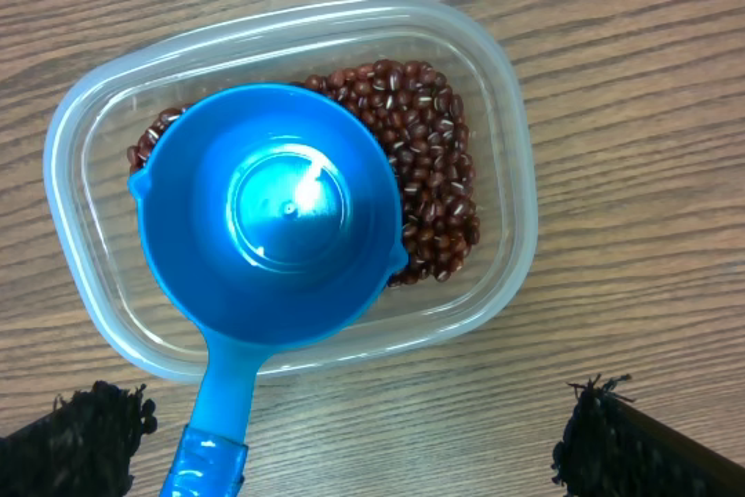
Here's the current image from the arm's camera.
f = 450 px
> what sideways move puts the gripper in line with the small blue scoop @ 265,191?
Approximately 3.8 cm to the left.
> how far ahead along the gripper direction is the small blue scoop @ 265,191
That'd be 10.2 cm.
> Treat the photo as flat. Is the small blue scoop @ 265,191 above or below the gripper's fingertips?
The small blue scoop @ 265,191 appears above the gripper's fingertips in the photo.
